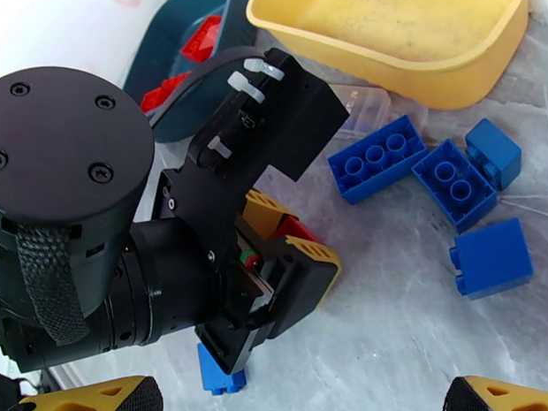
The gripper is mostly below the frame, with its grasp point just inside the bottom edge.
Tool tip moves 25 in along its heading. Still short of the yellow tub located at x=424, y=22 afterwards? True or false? False
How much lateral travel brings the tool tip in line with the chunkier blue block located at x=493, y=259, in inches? 3.8 in right
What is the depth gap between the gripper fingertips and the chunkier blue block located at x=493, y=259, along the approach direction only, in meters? 0.086 m
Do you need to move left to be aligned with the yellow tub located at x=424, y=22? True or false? False
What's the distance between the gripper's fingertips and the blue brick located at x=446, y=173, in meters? 0.172 m
